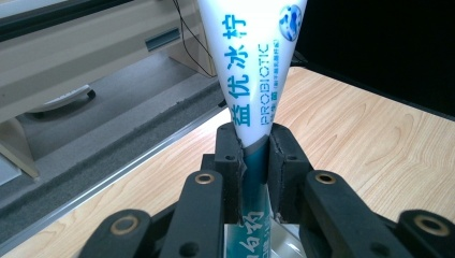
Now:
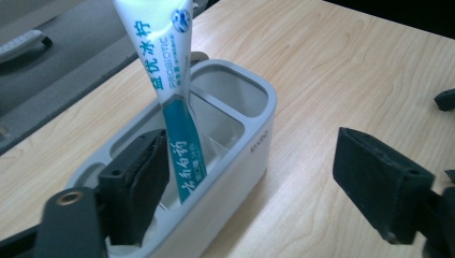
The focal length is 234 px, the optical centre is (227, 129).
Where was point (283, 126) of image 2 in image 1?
hidden
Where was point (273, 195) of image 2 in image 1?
out of view
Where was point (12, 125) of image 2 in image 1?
[44, 169]
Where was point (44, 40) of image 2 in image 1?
[89, 92]
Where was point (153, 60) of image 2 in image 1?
moved
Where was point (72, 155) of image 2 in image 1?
hidden
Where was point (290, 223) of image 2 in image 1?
out of view
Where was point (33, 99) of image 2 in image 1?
[68, 145]
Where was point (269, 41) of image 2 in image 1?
[316, 129]
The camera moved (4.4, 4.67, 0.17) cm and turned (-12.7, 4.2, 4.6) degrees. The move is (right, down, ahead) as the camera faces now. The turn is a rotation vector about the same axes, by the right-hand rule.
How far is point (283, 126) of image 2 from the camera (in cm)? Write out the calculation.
Same point in image 1: hidden, so can't triangulate
Estimated depth ≈ 28.0 cm
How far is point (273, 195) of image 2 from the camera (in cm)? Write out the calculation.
Same point in image 1: out of view, so can't triangulate
Estimated depth ≈ 23.7 cm
